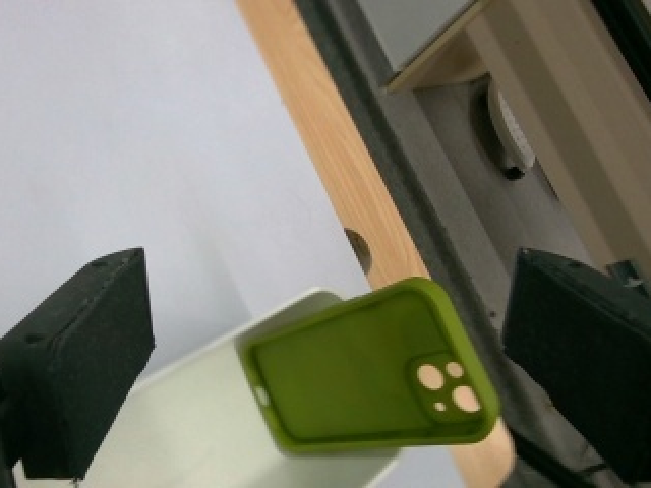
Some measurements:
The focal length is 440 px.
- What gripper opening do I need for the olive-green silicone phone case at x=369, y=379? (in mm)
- roughly 76 mm
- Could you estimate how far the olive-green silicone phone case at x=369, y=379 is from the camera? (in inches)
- roughly 9.0 in
